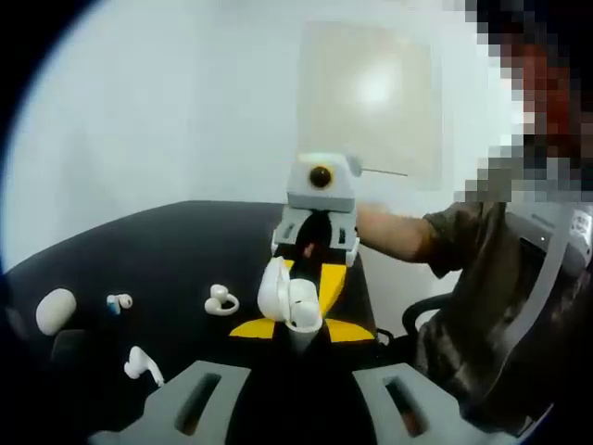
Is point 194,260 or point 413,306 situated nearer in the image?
point 194,260

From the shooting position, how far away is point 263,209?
620mm

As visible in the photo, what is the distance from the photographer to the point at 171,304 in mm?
139

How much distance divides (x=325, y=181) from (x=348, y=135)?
0.578m

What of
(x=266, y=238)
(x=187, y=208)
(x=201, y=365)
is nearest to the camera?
(x=201, y=365)

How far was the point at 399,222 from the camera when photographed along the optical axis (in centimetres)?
32.1

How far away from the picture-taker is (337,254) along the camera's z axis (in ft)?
0.587

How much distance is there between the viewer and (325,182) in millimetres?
204

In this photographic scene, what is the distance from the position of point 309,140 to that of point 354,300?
2.194ft

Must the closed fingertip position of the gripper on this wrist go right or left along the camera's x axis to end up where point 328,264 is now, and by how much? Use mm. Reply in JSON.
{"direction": "right", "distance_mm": 24}

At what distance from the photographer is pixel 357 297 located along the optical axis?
0.587 feet

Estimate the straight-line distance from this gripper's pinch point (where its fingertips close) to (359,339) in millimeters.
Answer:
53

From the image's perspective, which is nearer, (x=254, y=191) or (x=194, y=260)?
(x=194, y=260)

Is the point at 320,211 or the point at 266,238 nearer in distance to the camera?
the point at 320,211

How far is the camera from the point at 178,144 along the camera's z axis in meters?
0.703

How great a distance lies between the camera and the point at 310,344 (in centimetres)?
9.8

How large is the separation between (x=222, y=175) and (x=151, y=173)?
32.3 cm

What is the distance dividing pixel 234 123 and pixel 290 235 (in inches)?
29.51

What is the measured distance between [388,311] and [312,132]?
0.854 m

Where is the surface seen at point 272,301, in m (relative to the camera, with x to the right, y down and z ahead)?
(-0.016, 0.038, 0.097)

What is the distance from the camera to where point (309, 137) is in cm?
70.0

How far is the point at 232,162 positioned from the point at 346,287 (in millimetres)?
755

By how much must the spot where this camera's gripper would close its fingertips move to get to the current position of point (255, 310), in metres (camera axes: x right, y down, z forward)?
(-0.038, 0.018, 0.029)

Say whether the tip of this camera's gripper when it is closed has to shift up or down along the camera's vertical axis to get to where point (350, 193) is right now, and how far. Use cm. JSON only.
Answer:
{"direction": "up", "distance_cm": 9.0}

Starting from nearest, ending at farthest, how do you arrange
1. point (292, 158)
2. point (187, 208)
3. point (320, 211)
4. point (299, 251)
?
point (299, 251) → point (320, 211) → point (187, 208) → point (292, 158)

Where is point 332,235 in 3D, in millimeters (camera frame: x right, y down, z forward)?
(30, 7, 199)

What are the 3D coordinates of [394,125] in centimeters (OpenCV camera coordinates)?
(35.3, -40.1, 62.9)
